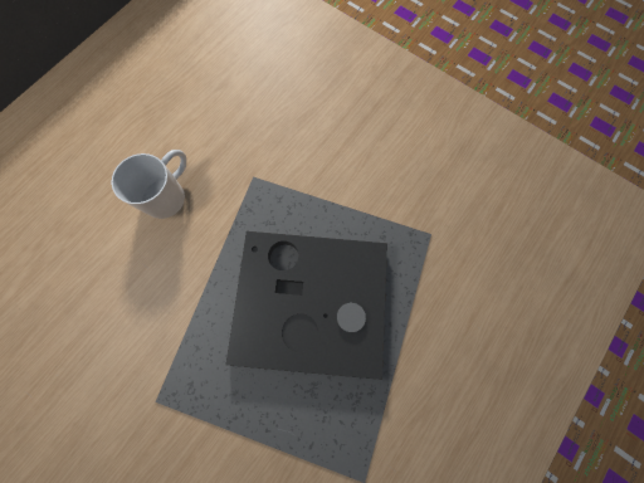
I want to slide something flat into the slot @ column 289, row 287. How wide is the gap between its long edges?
0.8 inches
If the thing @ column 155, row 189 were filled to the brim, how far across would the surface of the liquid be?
3.0 inches
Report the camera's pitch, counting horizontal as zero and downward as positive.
75°
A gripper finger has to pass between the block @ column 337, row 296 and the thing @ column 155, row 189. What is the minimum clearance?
4.8 inches
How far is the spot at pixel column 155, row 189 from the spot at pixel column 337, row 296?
13.8 inches
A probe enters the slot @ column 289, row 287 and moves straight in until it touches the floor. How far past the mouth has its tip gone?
0.8 inches
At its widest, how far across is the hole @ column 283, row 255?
1.8 inches
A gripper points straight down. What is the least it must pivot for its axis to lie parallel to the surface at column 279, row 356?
90°
